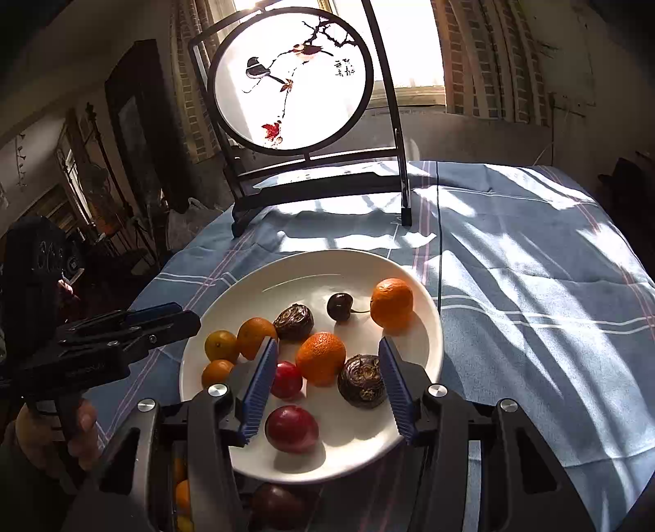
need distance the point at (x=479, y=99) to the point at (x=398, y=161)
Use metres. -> 0.616m
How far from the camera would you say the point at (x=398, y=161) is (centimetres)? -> 37.9cm
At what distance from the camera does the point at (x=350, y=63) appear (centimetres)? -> 30.2cm
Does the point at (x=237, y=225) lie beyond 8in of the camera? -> Yes
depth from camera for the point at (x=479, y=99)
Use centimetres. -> 58.5cm
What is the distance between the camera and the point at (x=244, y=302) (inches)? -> 11.8in
